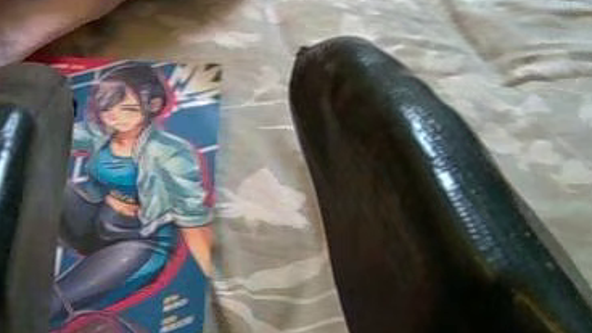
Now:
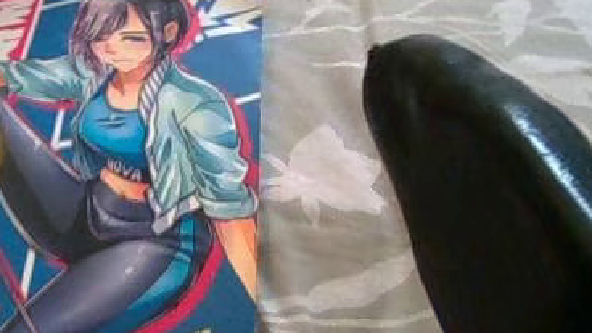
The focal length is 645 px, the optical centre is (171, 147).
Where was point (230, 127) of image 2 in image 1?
[195, 168]
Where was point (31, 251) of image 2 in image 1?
[59, 247]
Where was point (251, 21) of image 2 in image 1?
[213, 97]
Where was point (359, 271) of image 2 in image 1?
[283, 264]
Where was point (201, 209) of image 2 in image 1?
[174, 221]
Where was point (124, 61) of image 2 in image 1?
[122, 125]
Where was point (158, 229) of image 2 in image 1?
[144, 233]
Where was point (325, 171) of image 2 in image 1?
[263, 199]
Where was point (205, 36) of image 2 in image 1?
[179, 107]
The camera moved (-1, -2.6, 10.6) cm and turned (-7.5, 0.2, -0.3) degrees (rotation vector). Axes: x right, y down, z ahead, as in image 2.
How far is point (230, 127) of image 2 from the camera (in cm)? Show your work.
Same point in image 1: (195, 168)
Lens distortion: small
Corrected for the turn = (195, 168) rotated by (7.5, -0.2, 0.3) degrees = (193, 83)
Shift in y = 83 - 127 = -44 px
Pixels from centre = 83 - 147 = -64 px
Depth = (focal length * move down - pixels from centre * move ahead) / shift = (645 * (-2.6) - (-64) * 10.6) / (-44) = (-1677 - (-678.4)) / (-44) = -998.6 / (-44) = 22.7 cm
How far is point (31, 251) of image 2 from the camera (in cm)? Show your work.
Same point in image 1: (59, 247)
Lens distortion: small
Corrected for the turn = (59, 247) rotated by (7.5, -0.2, 0.3) degrees = (58, 161)
Shift in y = 161 - 251 = -90 px
Pixels from centre = 161 - 147 = 14 px
Depth = (focal length * move down - pixels from centre * move ahead) / shift = (645 * (-2.6) - 14 * 10.6) / (-90) = (-1677 - 148.4) / (-90) = -1825.4 / (-90) = 20.3 cm
